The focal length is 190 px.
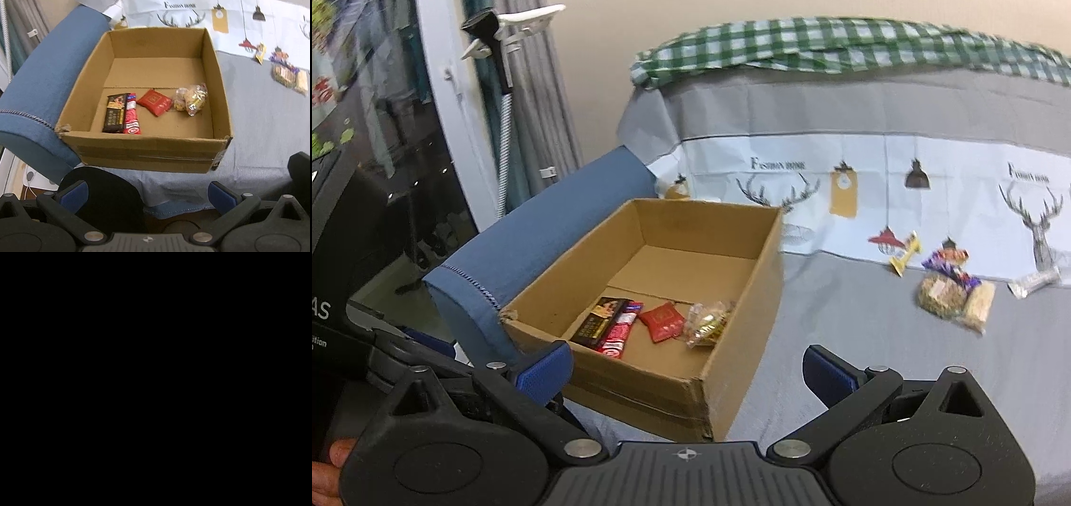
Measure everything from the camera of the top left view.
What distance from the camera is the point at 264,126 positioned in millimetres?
394

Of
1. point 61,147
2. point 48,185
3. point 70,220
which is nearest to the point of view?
point 70,220

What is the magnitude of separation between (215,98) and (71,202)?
0.321m

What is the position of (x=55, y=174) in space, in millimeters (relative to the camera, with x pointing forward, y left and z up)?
(401, 249, -118)

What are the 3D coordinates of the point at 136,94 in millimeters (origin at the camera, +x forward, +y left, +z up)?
(446, 46, 77)

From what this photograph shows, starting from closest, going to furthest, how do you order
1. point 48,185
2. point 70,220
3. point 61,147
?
point 70,220 < point 61,147 < point 48,185

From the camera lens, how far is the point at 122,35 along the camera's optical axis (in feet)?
1.552

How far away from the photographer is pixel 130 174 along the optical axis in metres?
0.369

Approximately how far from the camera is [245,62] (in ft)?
1.756

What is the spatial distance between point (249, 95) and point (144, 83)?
0.941 feet

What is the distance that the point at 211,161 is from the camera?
0.986ft

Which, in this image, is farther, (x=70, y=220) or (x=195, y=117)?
(x=195, y=117)

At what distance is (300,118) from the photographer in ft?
1.292

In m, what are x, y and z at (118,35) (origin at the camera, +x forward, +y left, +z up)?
(0.472, 0.100, 0.259)

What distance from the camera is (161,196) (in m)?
0.385

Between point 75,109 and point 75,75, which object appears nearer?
point 75,109

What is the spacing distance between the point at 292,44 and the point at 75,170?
2.824 ft

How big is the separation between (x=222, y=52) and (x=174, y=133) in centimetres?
38.5

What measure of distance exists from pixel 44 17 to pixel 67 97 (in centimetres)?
88.0

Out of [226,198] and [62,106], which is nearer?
[226,198]

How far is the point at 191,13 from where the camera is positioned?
627mm

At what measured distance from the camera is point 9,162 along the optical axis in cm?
85.9

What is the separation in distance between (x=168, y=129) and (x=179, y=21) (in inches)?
19.73
